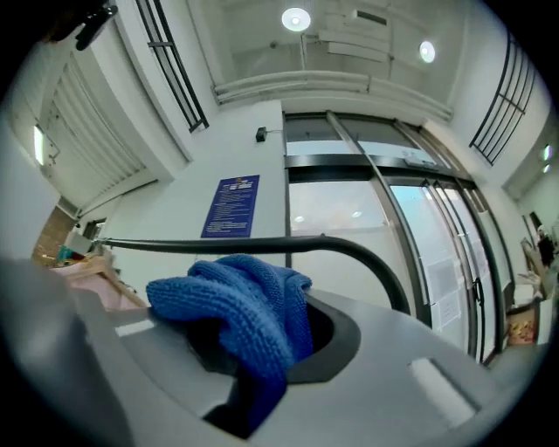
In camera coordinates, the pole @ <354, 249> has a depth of 15.6 cm.
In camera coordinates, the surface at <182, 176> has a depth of 104.4 cm.
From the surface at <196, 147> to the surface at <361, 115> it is 313.9 cm.
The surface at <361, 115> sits 208.2 cm from the camera.
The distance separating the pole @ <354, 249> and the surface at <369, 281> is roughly 85.3 cm.
